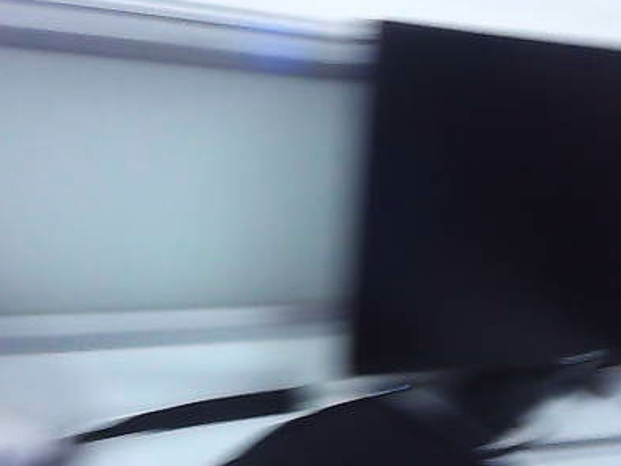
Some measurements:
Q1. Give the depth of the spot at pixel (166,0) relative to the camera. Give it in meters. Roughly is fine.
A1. 0.59m

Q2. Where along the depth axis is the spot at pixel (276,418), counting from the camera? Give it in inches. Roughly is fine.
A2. 29in

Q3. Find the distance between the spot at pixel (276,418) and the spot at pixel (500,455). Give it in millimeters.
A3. 227mm

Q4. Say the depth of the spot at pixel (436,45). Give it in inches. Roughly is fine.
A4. 22in

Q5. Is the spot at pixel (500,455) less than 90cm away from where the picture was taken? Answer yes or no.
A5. Yes

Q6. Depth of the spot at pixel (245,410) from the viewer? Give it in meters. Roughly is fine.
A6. 0.74m

